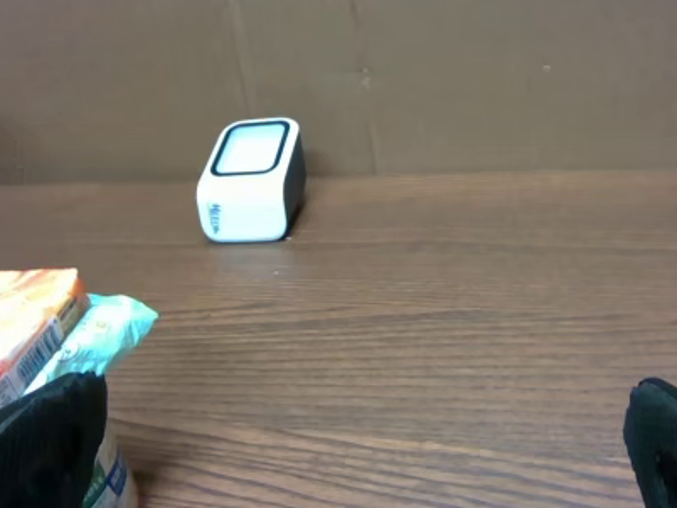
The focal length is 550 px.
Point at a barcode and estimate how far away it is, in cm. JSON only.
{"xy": [47, 342], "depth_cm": 23.5}
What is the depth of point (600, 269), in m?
0.427
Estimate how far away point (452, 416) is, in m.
0.318
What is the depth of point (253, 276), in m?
0.484
